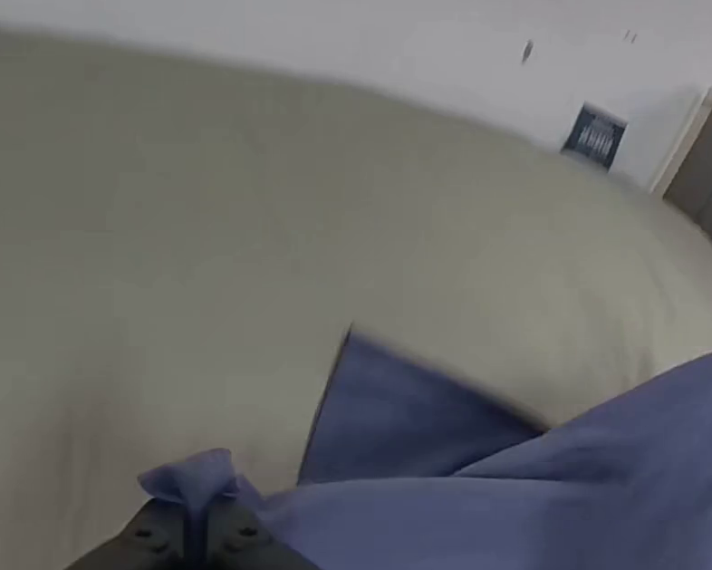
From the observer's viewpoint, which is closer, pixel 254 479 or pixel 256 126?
pixel 254 479

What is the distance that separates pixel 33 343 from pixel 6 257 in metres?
0.097

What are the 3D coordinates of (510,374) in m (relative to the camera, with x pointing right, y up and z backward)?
(0.155, -0.085, -0.497)

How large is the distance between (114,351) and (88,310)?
0.044 m

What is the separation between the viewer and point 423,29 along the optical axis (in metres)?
1.014

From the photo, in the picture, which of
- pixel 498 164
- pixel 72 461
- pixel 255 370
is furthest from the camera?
pixel 498 164

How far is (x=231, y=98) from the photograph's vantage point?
0.732 m

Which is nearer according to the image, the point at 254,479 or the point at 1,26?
the point at 254,479

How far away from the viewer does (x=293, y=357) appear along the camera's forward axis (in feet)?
1.320

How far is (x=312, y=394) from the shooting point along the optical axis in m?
0.385

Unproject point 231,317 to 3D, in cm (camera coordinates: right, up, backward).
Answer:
(-10.0, -2.7, -40.6)

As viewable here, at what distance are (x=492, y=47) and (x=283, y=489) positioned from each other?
3.483 ft

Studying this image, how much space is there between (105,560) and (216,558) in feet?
0.066

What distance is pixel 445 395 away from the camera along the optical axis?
0.433 m

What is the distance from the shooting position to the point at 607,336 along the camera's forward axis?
2.057 feet

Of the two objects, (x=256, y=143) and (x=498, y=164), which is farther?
(x=498, y=164)

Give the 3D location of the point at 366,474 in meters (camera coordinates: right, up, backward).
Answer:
(0.012, -0.132, -0.351)

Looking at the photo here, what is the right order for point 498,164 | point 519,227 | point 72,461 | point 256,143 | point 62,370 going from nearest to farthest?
point 72,461 < point 62,370 < point 256,143 < point 519,227 < point 498,164

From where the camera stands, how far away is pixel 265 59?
3.242 ft

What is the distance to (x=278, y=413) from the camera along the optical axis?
360 mm

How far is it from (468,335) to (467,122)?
672 millimetres

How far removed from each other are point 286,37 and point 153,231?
2.281 feet

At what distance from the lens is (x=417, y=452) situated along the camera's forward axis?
0.379 metres
